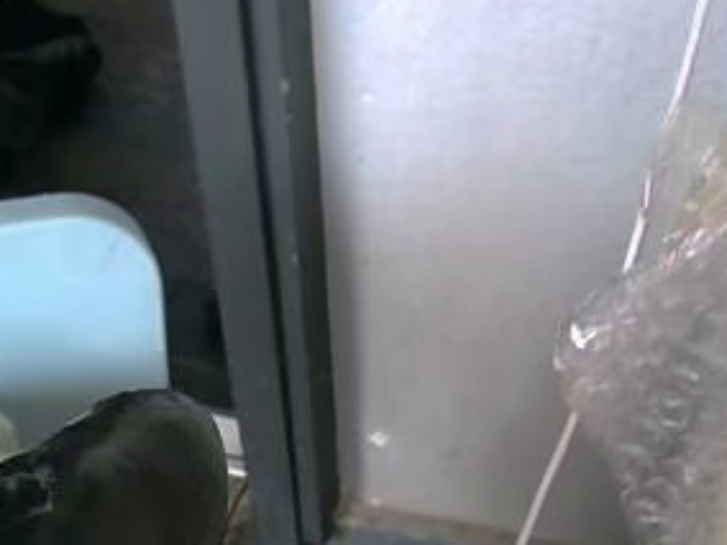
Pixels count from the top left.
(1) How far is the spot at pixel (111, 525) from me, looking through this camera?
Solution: 7.5 centimeters.
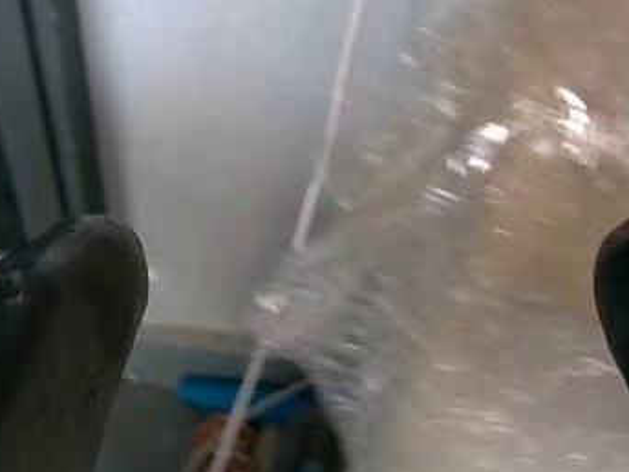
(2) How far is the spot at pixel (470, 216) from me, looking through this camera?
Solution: 14.0 centimeters.
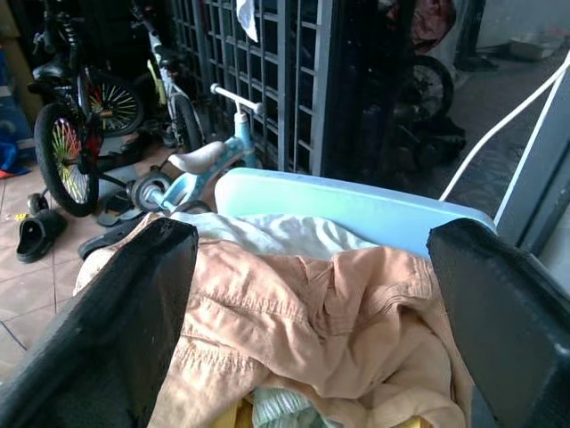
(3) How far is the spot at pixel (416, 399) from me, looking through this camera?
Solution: 27.3 centimeters.
